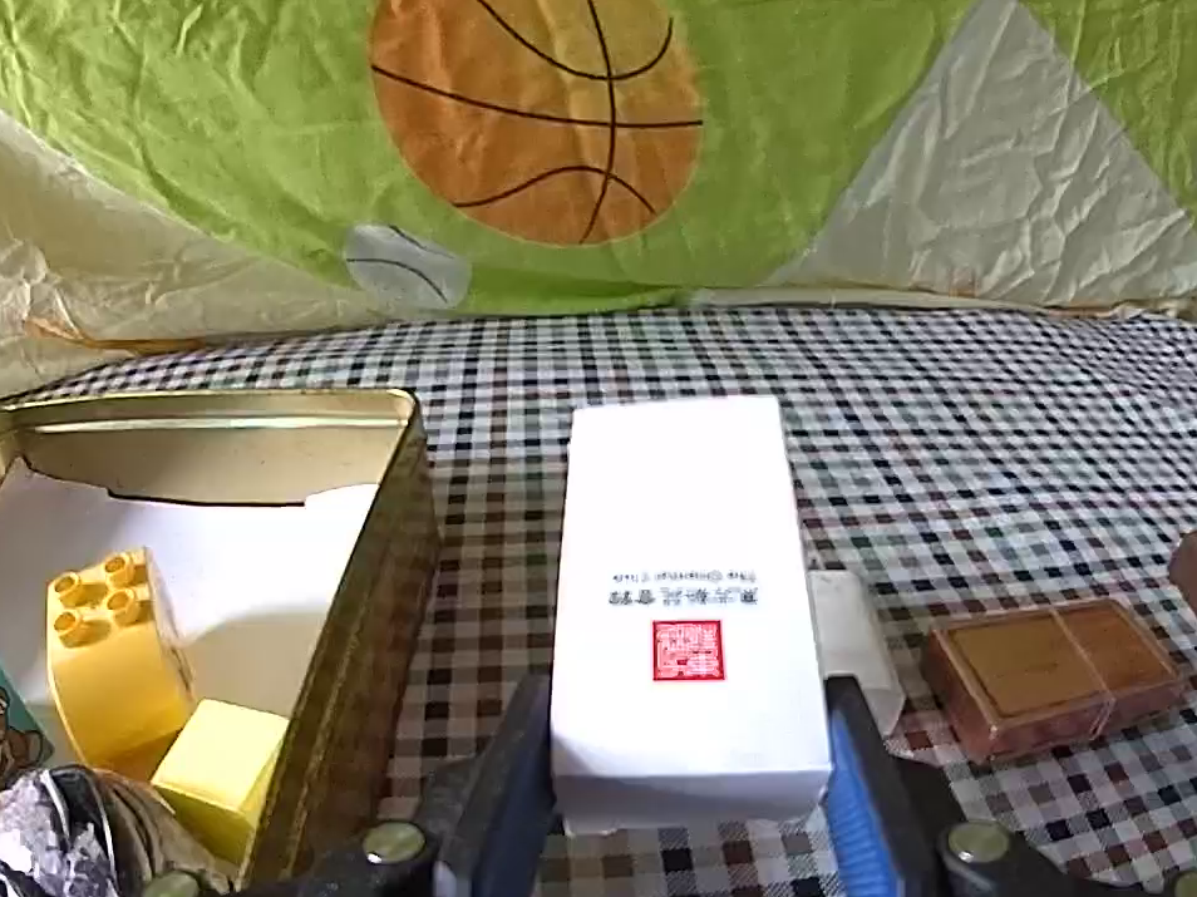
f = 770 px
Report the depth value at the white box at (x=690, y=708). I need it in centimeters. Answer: 10.7 cm
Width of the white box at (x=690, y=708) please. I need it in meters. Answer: 0.040 m
